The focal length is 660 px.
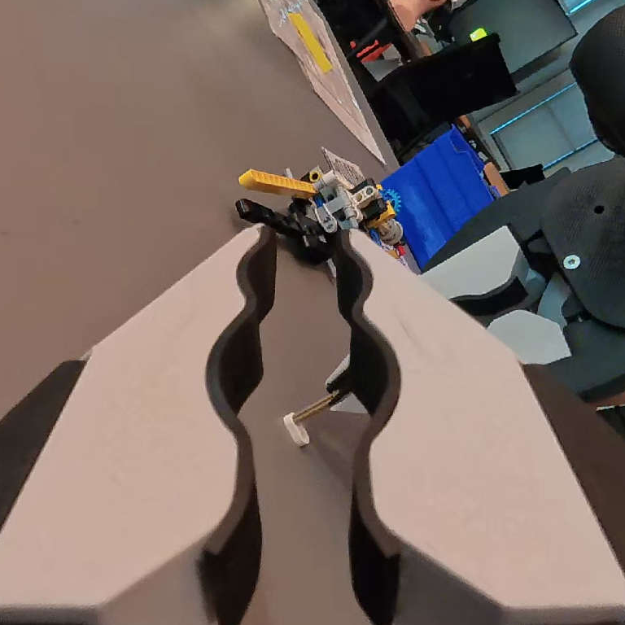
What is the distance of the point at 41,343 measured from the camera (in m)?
0.191

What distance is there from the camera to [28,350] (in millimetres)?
186

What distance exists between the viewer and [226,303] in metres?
0.108

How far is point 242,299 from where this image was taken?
4.31 inches

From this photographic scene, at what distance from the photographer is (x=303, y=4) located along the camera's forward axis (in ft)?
2.908
